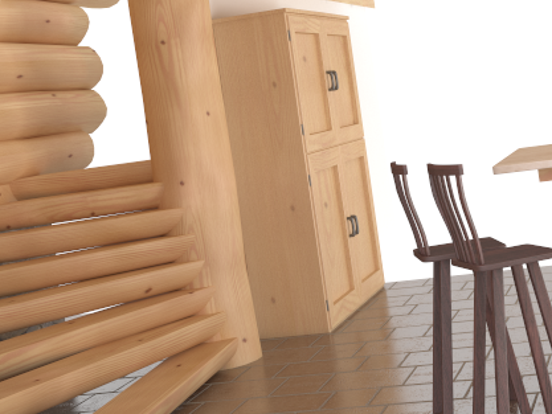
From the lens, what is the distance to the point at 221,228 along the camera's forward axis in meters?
8.09

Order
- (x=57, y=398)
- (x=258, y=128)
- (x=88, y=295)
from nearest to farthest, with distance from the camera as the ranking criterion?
(x=57, y=398), (x=88, y=295), (x=258, y=128)

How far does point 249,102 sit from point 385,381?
2.62m

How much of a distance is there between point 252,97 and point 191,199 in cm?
110

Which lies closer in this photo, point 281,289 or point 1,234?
point 1,234

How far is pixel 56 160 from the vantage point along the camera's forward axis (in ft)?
28.8

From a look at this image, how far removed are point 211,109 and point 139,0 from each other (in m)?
0.88

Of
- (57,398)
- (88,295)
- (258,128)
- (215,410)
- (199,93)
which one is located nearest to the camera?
(57,398)

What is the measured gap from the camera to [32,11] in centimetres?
871

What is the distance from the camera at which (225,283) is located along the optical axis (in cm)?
809

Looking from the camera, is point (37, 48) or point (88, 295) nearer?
point (88, 295)

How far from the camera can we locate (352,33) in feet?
42.0

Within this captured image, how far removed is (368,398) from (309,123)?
282 centimetres

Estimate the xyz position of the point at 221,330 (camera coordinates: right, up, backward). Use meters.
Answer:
(-0.36, -0.82, -8.05)

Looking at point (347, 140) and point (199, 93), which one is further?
point (347, 140)

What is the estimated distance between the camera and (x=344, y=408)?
6570mm

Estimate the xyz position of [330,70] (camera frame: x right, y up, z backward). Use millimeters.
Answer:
(433, 1091, -9357)

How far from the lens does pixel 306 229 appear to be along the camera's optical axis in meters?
8.70

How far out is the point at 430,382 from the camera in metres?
6.80

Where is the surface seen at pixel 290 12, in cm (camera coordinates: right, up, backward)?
(10, 144, -864)

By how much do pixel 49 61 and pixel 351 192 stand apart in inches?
106

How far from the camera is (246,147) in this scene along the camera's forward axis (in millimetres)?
8759

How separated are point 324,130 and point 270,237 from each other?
1.06m
